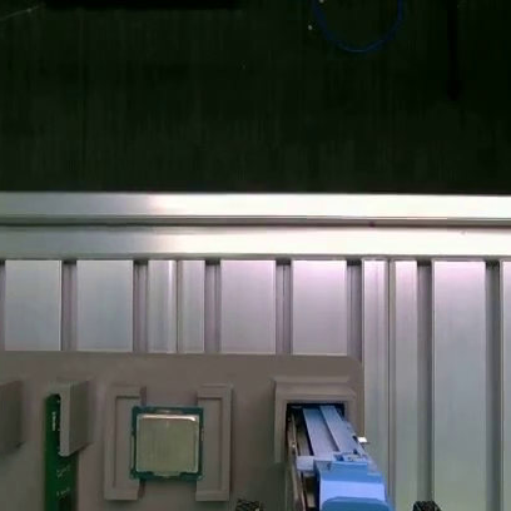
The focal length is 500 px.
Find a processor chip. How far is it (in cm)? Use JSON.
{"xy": [165, 432], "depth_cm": 25.1}
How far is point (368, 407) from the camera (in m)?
0.28
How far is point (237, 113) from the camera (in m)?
1.08
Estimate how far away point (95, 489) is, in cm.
26.1
